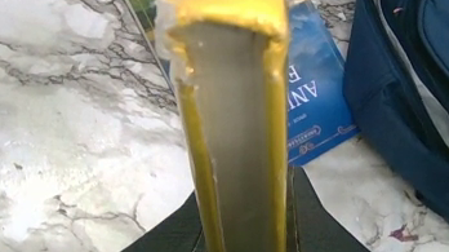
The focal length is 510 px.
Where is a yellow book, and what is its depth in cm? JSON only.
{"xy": [222, 7], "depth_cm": 5.4}
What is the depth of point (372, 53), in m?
0.403
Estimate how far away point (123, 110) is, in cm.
37.5
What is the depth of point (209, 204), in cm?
7.4
